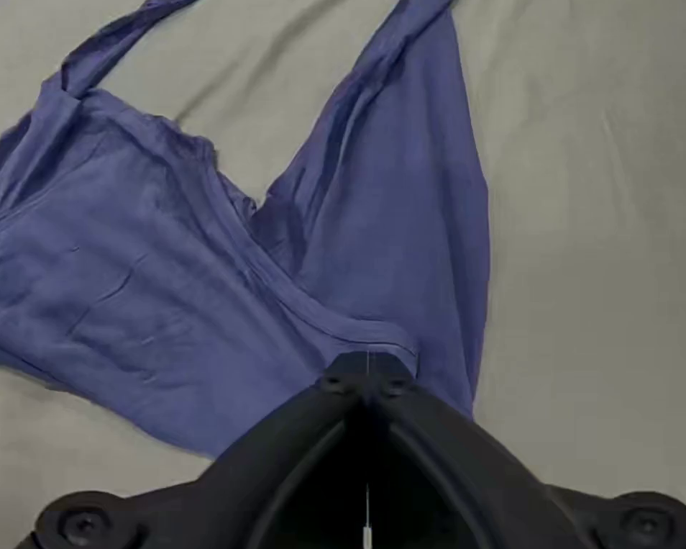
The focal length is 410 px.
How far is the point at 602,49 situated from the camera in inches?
10.82

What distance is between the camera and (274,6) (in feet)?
1.225

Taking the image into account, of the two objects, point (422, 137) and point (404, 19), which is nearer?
point (422, 137)

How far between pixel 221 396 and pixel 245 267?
7.8 cm

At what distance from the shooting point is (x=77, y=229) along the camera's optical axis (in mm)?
281

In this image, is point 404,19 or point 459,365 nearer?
point 459,365

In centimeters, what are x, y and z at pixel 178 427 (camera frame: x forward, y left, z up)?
(21.2, 9.1, -8.9)

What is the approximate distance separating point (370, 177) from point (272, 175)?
6.8 centimetres

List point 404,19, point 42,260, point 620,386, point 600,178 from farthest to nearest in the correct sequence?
point 404,19, point 42,260, point 600,178, point 620,386

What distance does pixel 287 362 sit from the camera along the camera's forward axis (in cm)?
21.5

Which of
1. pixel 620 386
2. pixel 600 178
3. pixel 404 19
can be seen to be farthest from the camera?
pixel 404 19

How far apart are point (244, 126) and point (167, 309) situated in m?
0.152

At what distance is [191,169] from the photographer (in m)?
0.284

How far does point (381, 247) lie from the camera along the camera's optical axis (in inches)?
9.17

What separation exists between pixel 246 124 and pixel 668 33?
0.425m

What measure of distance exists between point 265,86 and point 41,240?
23.3 centimetres

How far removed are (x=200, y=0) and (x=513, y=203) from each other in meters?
0.455

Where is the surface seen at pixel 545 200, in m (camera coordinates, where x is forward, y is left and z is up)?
(0.230, -0.125, 0.042)

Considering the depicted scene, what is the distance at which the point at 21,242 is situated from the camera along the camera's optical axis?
0.288 m

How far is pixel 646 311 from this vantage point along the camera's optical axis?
0.629 ft

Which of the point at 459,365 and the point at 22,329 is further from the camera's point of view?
the point at 22,329

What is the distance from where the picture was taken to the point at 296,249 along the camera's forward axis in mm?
242

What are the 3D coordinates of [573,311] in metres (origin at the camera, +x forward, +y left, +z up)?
(0.201, -0.124, -0.025)
